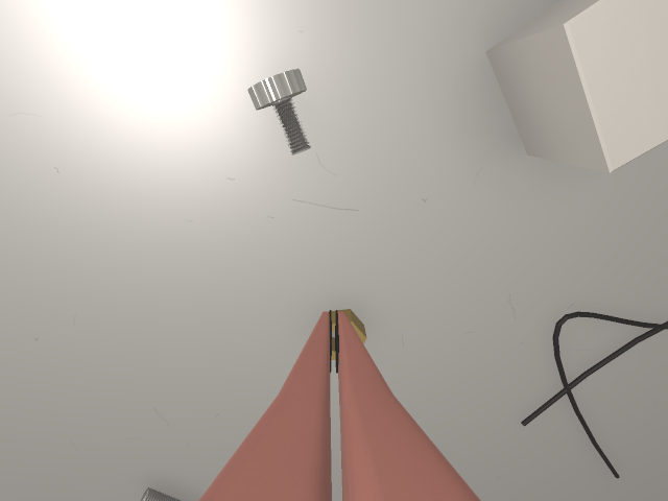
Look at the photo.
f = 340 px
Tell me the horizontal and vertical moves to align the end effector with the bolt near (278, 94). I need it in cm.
left: 2.2 centimetres, up: 8.5 centimetres
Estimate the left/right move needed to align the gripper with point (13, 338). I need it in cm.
left: 19.2 centimetres
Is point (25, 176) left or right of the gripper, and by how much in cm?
left: 15.2 centimetres
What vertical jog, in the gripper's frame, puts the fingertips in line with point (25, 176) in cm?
up: 4.8 centimetres
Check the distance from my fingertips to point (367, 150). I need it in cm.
8.8 centimetres
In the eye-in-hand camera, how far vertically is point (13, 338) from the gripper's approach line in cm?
down: 4.8 centimetres
